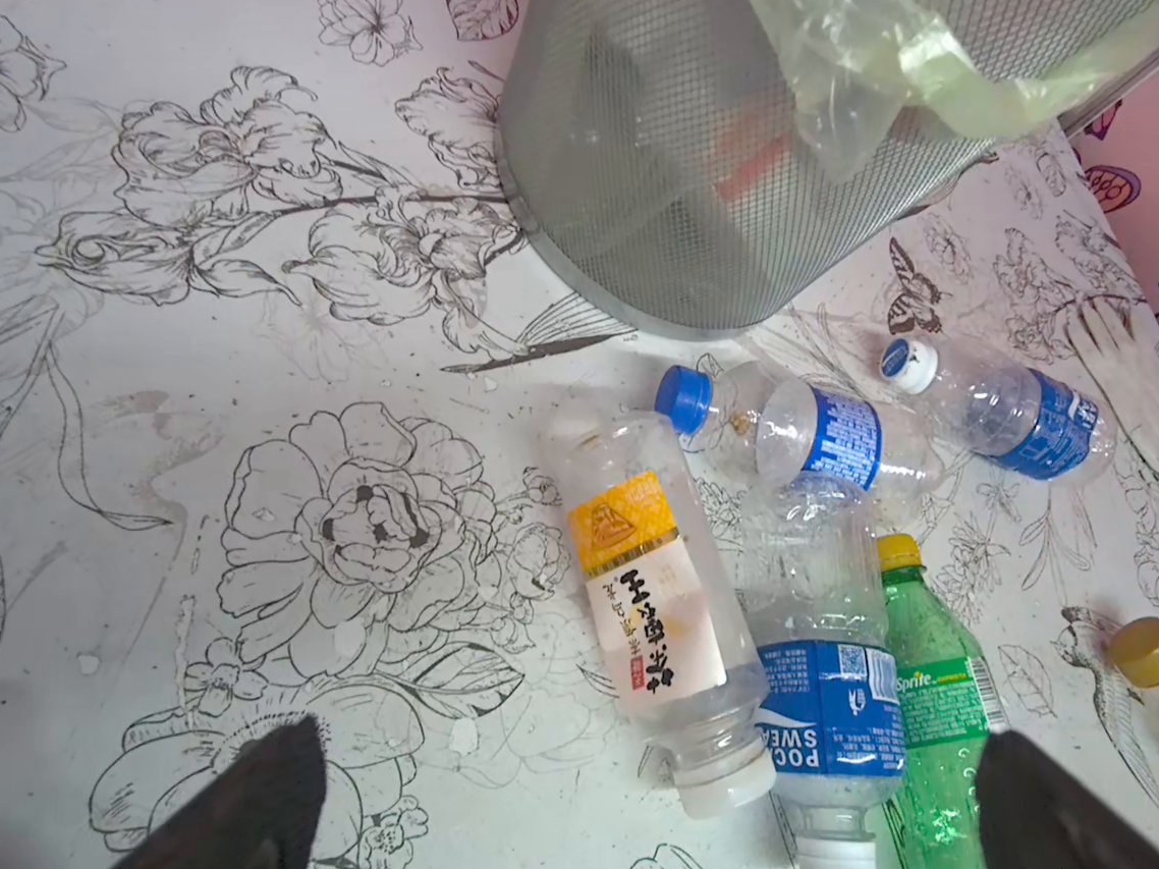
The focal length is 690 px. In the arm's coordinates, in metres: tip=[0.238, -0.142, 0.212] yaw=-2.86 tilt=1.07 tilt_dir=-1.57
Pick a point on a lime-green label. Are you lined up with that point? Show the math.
Lime-green label: at (946, 712)
Where the gripper would land if lowered vertically: (403, 798)
Gap right in the image ≈ 0.222 m
Gap up in the image ≈ 0.031 m
Image right, in the arm's axes = (cos(yaw), sin(yaw)) = (cos(-2.86), sin(-2.86)) = (-0.961, -0.278)
Image up, in the arm's axes = (-sin(yaw), cos(yaw)) = (0.278, -0.961)
Move = gap right * image right + gap up * image up = 0.222 * (-0.961, -0.278) + 0.031 * (0.278, -0.961) = (-0.205, -0.092) m
New position = tip + move = (0.238, -0.142) + (-0.205, -0.092) = (0.033, -0.234) m
Length of the move = sqrt((-0.205)^2 + (-0.092)^2) = 0.225 m
Lined up (within 0.02 m)? 0.225 >= 0.02, so no
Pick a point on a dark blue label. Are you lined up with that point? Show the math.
Dark blue label: at (831, 716)
Where the gripper would land if lowered vertically: (403, 798)
Gap right in the image ≈ 0.152 m
Gap up in the image ≈ 0.027 m
Image right, in the arm's axes = (cos(yaw), sin(yaw)) = (cos(-2.86), sin(-2.86)) = (-0.961, -0.278)
Image up, in the arm's axes = (-sin(yaw), cos(yaw)) = (0.278, -0.961)
Move = gap right * image right + gap up * image up = 0.152 * (-0.961, -0.278) + 0.027 * (0.278, -0.961) = (-0.139, -0.068) m
New position = tip + move = (0.238, -0.142) + (-0.139, -0.068) = (0.099, -0.210) m
Length of the move = sqrt((-0.139)^2 + (-0.068)^2) = 0.155 m
Lined up (within 0.02 m)? 0.155 >= 0.02, so no
